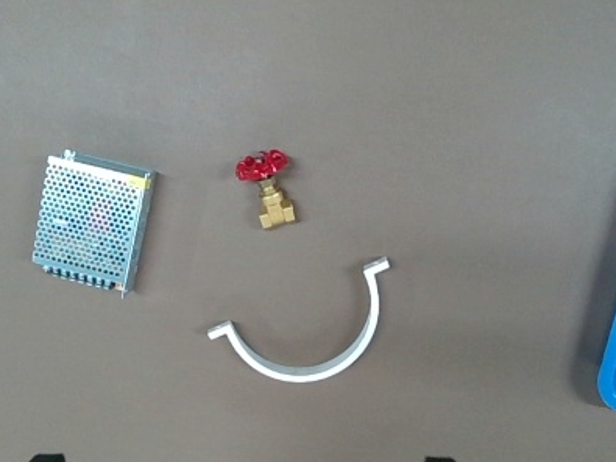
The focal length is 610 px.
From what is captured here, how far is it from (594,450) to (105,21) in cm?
67.9

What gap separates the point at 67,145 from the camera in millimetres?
616

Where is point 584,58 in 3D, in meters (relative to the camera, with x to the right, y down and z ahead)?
(0.266, -0.166, 0.601)

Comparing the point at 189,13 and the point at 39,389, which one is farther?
the point at 39,389

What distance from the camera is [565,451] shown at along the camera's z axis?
0.651 m

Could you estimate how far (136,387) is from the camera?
64.7 centimetres

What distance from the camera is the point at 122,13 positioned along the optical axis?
0.599 m

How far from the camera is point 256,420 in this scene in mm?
650

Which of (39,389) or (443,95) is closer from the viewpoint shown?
(443,95)

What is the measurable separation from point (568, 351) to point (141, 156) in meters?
0.488

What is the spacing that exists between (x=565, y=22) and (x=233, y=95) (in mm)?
328

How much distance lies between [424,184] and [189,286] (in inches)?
10.42

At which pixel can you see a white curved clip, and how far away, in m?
(304, 375), 0.624 m

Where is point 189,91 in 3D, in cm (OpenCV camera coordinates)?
(-11.9, -13.9, 60.8)

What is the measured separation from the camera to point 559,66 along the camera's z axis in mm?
602

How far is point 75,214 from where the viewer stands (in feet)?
1.952

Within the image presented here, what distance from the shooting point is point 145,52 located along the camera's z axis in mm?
604
